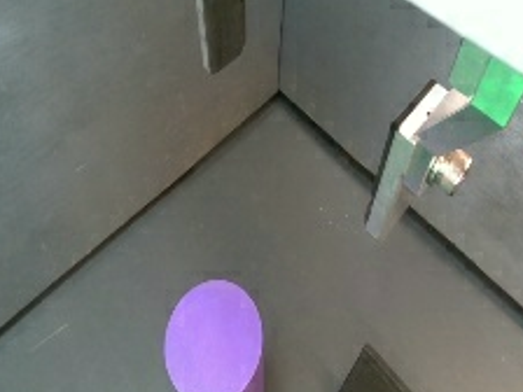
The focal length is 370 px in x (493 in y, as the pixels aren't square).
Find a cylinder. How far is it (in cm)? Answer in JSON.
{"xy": [213, 337], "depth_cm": 18.6}
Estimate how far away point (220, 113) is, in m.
0.368
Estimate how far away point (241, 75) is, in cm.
36.9
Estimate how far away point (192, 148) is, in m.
0.360
